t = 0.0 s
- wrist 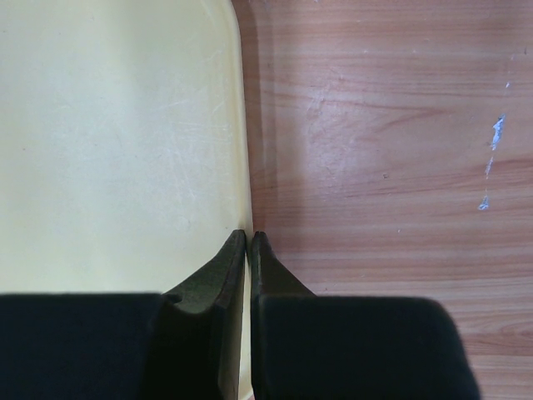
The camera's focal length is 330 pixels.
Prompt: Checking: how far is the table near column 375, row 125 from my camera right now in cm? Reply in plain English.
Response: Measured from the camera, the table near column 375, row 125 is 13.5 cm away.

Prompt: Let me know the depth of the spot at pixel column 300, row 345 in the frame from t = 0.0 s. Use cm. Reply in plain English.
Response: In camera coordinates, the spot at pixel column 300, row 345 in the frame from t = 0.0 s has a depth of 3.1 cm.

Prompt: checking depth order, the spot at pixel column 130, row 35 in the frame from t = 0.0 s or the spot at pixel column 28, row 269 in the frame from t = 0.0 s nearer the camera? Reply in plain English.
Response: Measured from the camera, the closer of the spot at pixel column 130, row 35 in the frame from t = 0.0 s and the spot at pixel column 28, row 269 in the frame from t = 0.0 s is the spot at pixel column 130, row 35 in the frame from t = 0.0 s.

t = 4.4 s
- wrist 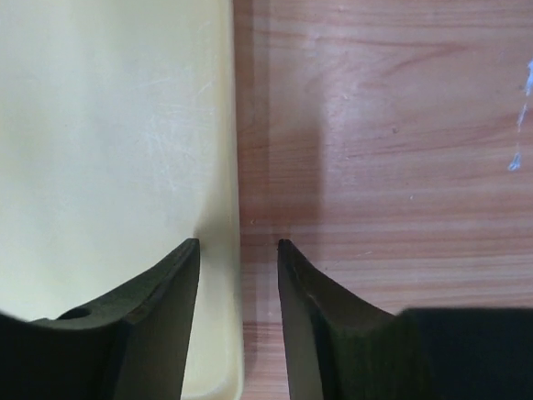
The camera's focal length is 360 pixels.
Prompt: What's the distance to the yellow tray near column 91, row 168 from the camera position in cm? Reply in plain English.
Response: Looking through the camera, the yellow tray near column 91, row 168 is about 14.1 cm away.

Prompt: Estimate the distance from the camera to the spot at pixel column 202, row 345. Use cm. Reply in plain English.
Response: From the lens, the spot at pixel column 202, row 345 is about 17.1 cm away.

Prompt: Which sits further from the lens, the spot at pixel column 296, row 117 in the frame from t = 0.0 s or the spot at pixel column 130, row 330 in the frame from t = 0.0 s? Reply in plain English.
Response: Comparing the spot at pixel column 130, row 330 in the frame from t = 0.0 s with the spot at pixel column 296, row 117 in the frame from t = 0.0 s, the object at greater depth is the spot at pixel column 296, row 117 in the frame from t = 0.0 s.

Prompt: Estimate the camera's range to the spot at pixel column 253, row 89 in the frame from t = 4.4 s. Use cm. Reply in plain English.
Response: The depth of the spot at pixel column 253, row 89 in the frame from t = 4.4 s is 13.0 cm.

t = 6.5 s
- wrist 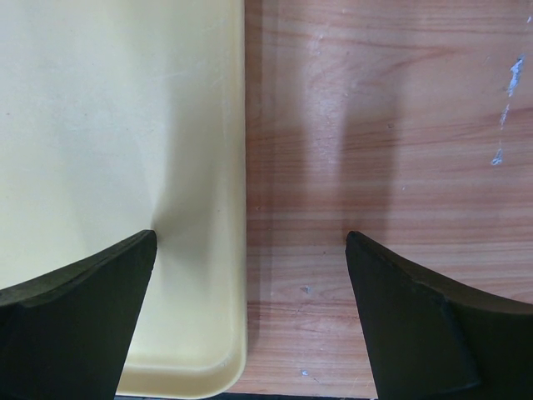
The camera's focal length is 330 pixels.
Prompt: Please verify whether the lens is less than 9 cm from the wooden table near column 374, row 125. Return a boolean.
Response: false

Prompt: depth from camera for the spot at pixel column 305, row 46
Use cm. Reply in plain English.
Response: Looking through the camera, the spot at pixel column 305, row 46 is about 12.2 cm away.

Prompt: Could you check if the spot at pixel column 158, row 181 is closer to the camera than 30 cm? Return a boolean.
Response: true

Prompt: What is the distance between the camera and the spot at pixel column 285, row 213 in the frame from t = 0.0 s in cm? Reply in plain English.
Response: From where the picture was taken, the spot at pixel column 285, row 213 in the frame from t = 0.0 s is about 15.1 cm away.

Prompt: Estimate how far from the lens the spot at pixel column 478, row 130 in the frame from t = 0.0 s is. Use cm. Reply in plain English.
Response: In camera coordinates, the spot at pixel column 478, row 130 in the frame from t = 0.0 s has a depth of 13.4 cm.

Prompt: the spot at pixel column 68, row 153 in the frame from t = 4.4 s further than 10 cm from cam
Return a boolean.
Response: true

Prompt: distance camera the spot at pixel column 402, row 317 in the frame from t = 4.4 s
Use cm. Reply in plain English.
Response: The distance between the lens and the spot at pixel column 402, row 317 in the frame from t = 4.4 s is 3.5 cm.

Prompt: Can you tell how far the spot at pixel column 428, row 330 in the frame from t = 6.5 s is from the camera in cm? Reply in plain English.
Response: Along the camera's viewing axis, the spot at pixel column 428, row 330 in the frame from t = 6.5 s is 7.8 cm out.

